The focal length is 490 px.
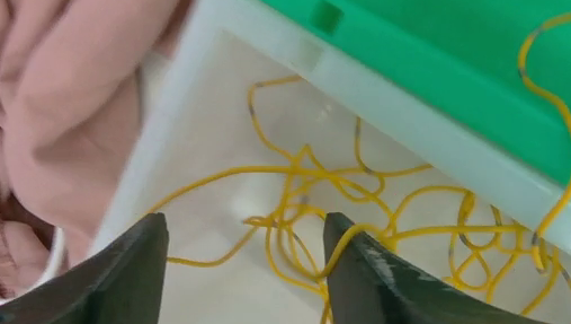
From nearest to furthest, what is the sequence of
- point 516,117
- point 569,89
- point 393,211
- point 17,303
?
point 17,303 → point 516,117 → point 569,89 → point 393,211

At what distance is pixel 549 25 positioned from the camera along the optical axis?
16.4 centimetres

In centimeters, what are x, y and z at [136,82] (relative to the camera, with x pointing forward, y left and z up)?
(23.1, 7.2, 3.8)

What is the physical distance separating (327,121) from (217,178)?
0.049 meters

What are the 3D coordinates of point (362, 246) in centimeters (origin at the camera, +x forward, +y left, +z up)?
(11.1, -1.7, -1.9)

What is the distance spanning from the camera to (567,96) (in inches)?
6.50

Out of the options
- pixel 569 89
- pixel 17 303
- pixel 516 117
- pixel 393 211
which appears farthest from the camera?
pixel 393 211

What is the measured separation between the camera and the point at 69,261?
0.222 m

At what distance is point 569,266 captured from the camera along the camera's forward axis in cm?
17.3

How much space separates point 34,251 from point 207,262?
10.6 centimetres

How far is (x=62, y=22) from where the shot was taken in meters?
0.178

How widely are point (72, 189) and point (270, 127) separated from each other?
0.085 metres

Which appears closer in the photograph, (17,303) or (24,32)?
(17,303)

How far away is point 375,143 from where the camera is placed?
19.2 cm

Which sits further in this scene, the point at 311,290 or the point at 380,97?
the point at 311,290

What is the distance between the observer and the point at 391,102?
0.372 feet

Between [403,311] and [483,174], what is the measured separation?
0.044m

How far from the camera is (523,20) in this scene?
167mm

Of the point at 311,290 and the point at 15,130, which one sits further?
the point at 311,290

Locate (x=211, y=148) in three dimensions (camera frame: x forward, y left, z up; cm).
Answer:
(17.4, 2.7, 0.5)

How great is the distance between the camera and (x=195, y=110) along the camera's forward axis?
150mm

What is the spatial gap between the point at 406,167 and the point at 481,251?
1.57 inches

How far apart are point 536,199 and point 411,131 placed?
29 millimetres
